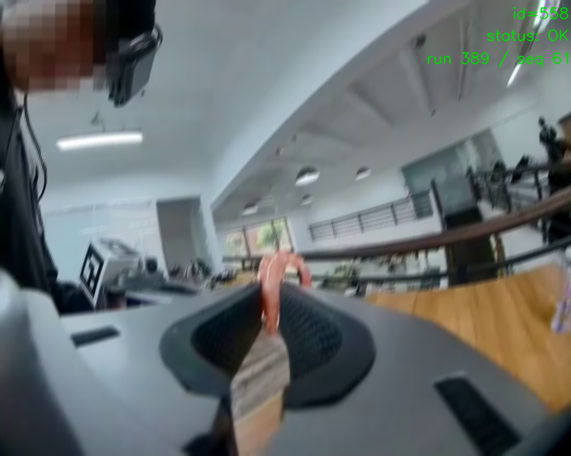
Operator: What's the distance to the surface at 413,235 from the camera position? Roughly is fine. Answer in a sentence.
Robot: I'd estimate 15 feet.
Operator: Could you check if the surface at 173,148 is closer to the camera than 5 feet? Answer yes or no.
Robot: no
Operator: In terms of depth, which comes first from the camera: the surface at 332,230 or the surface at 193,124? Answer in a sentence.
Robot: It's the surface at 193,124.
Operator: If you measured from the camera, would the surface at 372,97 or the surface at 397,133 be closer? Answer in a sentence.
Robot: The nearer one is the surface at 372,97.
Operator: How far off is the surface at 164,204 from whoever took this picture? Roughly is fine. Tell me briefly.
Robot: 8 feet, roughly.
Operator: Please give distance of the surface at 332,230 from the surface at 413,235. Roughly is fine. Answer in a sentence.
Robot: It's about 10 feet.
